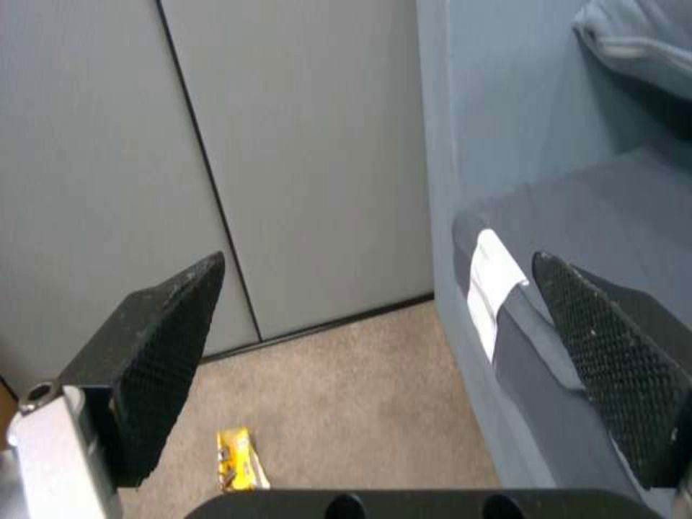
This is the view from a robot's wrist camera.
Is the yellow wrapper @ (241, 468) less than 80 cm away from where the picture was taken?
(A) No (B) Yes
B
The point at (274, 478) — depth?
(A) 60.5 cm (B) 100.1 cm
A
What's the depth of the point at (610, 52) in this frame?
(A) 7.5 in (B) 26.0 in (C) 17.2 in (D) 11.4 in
C
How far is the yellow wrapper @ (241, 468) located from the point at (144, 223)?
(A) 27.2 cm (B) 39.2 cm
B
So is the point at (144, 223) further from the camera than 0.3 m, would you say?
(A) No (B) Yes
B
